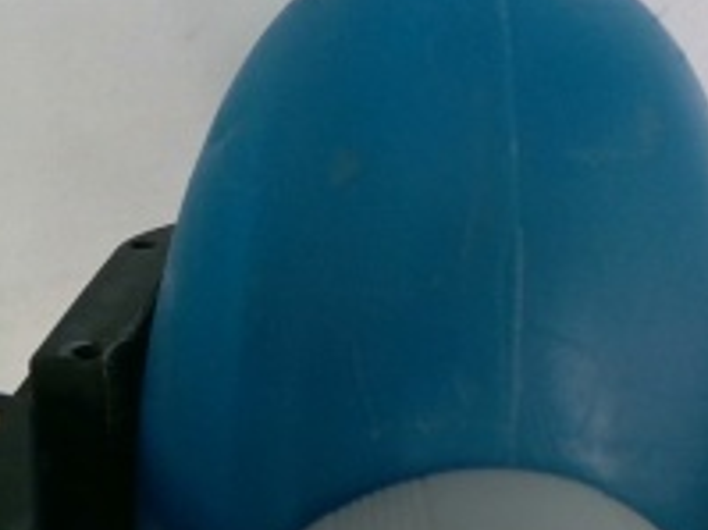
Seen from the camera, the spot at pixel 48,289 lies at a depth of twenty-two centimetres.
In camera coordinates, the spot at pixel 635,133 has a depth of eight centimetres.
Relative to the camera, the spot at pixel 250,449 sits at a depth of seven centimetres.
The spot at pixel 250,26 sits twenty centimetres from the camera.
